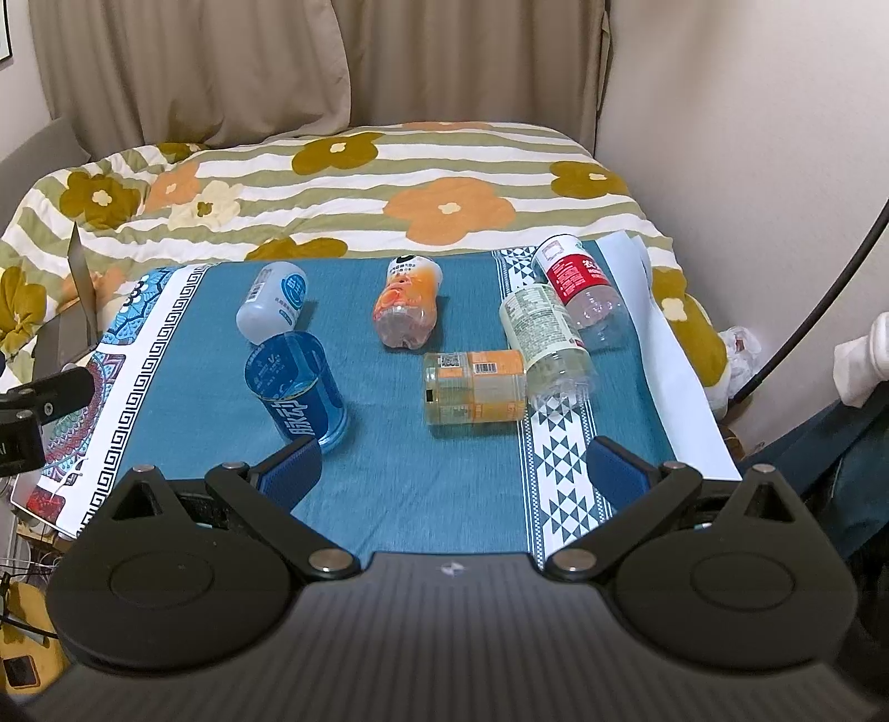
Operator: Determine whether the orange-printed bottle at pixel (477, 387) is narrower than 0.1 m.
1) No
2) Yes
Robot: 2
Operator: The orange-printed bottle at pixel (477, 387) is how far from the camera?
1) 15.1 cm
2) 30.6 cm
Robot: 2
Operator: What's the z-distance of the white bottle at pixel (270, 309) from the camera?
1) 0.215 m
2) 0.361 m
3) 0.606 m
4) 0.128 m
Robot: 2
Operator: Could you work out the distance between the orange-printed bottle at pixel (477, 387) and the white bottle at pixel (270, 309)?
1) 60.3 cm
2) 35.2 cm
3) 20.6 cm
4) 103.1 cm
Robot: 3
